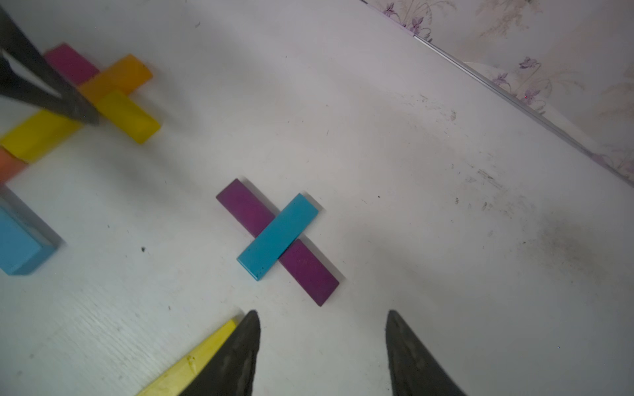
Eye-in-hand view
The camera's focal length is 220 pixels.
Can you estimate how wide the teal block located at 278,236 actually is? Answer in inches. 1.2
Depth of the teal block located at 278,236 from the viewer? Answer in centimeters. 22.9
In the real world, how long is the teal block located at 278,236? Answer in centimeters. 8.9
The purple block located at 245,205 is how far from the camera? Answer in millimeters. 236
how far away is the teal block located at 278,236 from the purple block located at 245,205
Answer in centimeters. 4.8
